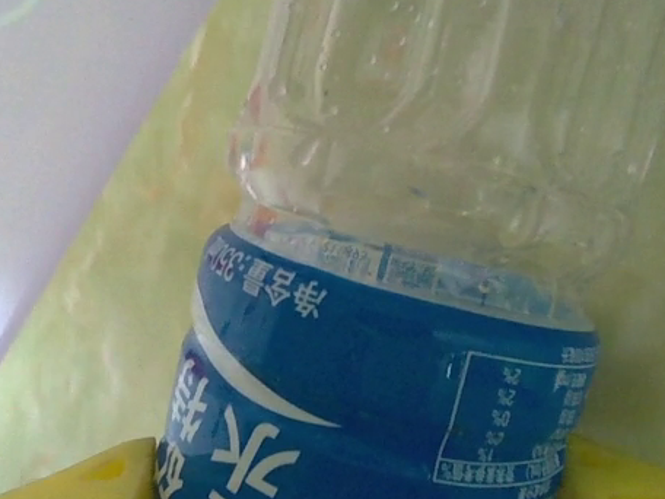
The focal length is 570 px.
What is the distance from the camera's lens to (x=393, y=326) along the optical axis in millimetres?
68

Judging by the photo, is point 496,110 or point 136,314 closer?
point 496,110

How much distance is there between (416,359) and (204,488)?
32 mm

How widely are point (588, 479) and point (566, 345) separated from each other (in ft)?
0.060

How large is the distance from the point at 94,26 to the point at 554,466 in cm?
22.0

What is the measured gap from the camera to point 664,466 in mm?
94

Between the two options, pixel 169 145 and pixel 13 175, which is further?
pixel 13 175

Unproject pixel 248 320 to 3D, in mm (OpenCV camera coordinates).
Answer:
(-11, 9, 73)

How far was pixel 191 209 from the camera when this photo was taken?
20.0 cm

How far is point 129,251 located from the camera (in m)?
0.226

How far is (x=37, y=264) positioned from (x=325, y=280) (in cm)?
26.2

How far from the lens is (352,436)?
0.067 meters

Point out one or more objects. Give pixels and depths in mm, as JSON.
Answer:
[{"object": "blue label", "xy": [379, 436], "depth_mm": 66}]

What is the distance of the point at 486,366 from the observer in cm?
6.7

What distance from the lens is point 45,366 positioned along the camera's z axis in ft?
0.853

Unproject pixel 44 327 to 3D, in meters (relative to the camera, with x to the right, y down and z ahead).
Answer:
(-0.136, 0.037, 0.268)

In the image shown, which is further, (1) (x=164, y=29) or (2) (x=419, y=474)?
(1) (x=164, y=29)

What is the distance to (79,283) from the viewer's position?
25.0 centimetres
